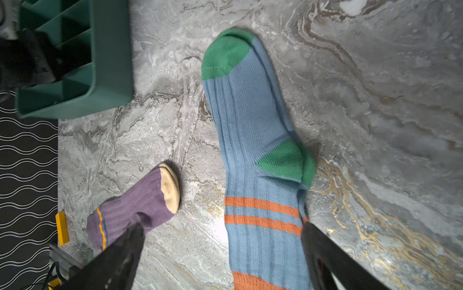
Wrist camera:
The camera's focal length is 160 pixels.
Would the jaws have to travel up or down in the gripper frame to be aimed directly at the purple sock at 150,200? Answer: Down
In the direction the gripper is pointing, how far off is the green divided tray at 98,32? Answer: About 25.1 cm
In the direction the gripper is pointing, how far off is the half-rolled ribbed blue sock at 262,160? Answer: About 9.5 cm
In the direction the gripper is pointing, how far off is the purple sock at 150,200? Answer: About 14.9 cm
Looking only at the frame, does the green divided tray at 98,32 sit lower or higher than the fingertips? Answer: Higher
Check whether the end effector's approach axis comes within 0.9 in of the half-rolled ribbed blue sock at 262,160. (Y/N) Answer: N
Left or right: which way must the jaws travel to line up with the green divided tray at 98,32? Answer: Left
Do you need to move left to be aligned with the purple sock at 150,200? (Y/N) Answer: Y
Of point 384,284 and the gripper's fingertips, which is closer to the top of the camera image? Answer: The gripper's fingertips
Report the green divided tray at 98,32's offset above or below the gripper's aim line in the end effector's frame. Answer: Up 11.6 cm
